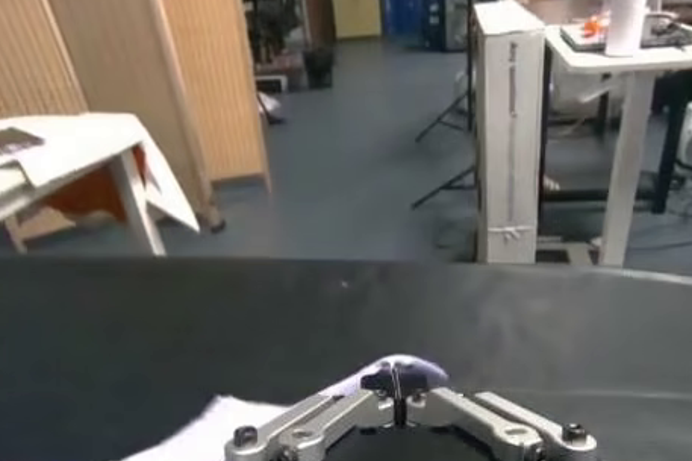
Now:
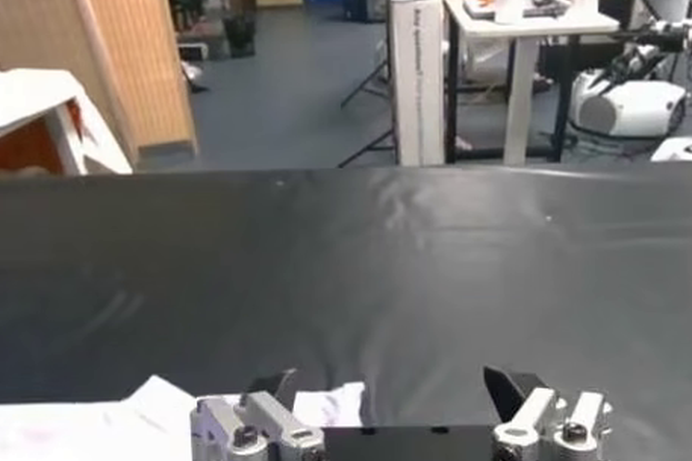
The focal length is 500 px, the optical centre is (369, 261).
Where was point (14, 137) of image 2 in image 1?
[81, 181]
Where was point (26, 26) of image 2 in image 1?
[113, 66]
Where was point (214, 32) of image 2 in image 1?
[294, 65]
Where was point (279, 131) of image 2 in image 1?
[353, 165]
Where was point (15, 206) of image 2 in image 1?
[24, 300]
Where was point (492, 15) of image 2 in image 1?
[602, 47]
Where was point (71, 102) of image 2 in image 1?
[136, 147]
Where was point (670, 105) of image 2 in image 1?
out of view
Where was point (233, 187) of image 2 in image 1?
[284, 287]
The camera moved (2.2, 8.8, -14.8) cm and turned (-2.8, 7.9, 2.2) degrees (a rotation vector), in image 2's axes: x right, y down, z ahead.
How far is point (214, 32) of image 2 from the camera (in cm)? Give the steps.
Match in image 1: (294, 65)
Lens distortion: small
Corrected for the turn = (294, 65) rotated by (2.8, -7.9, -2.2) degrees = (211, 34)
Shift in x = 211 - 214 = -3 px, too small to triangulate
Estimated depth ≈ 486.1 cm
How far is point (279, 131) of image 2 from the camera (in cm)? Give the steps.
Match in image 1: (353, 165)
Lens distortion: small
Corrected for the turn = (353, 165) rotated by (2.8, -7.9, -2.2) degrees = (278, 140)
Shift in y = 140 - 131 = 9 px, too small to triangulate
Estimated depth ≈ 297.4 cm
